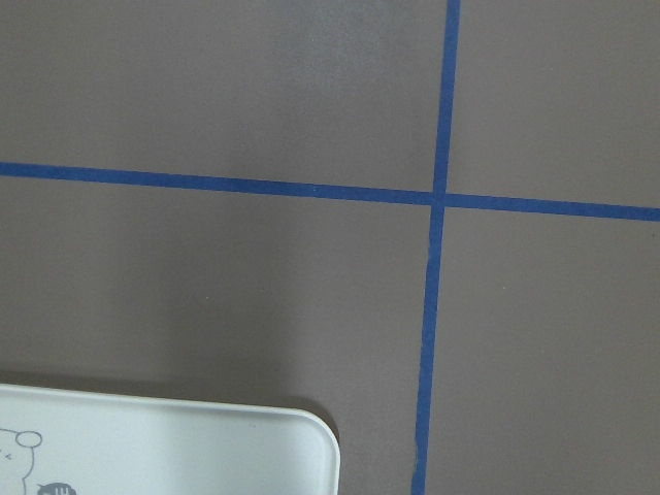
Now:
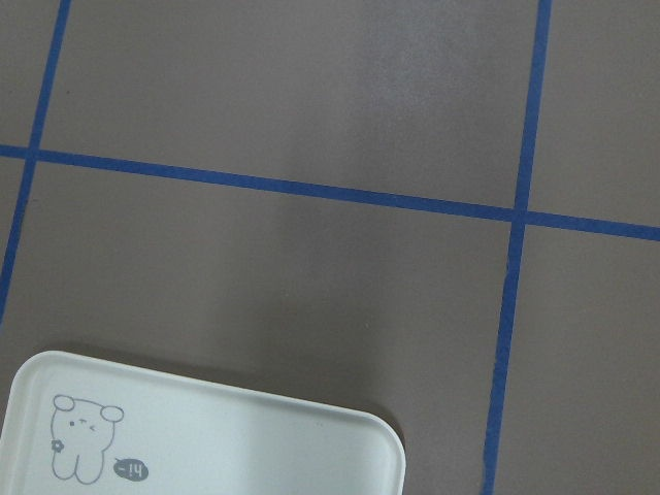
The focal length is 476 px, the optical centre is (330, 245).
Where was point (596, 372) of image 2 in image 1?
[517, 347]
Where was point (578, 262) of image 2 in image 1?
[496, 242]
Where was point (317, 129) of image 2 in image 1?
[224, 117]
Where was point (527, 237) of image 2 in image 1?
[447, 220]
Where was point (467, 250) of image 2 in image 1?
[389, 237]
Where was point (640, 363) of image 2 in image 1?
[557, 335]
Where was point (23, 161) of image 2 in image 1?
out of view
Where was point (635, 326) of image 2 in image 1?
[551, 300]
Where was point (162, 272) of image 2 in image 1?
[67, 284]
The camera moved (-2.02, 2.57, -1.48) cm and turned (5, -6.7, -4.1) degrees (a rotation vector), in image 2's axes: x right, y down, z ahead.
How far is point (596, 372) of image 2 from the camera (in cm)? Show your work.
In image 1: (517, 347)
Lens distortion: small
Corrected for the turn = (517, 347) rotated by (-5, 6.7, 4.1) degrees = (580, 415)
Parallax in y = 415 - 372 = 43 px
Pixels from centre = 415 - 245 = 170 px
Depth = (focal length * move down - pixels from centre * move ahead) / parallax = (476 * 2.57 - 170 * (-1.48)) / 43 = (1223.32 - (-251.6)) / 43 = 1474.92 / 43 = 34.3 cm
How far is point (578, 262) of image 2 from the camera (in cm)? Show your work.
In image 1: (496, 242)
Lens distortion: small
Corrected for the turn = (496, 242) rotated by (-5, 6.7, 4.1) degrees = (561, 299)
Parallax in y = 299 - 262 = 37 px
Pixels from centre = 299 - 245 = 54 px
Depth = (focal length * move down - pixels from centre * move ahead) / parallax = (476 * 2.57 - 54 * (-1.48)) / 37 = (1223.32 - (-79.92)) / 37 = 1303.24 / 37 = 35.2 cm
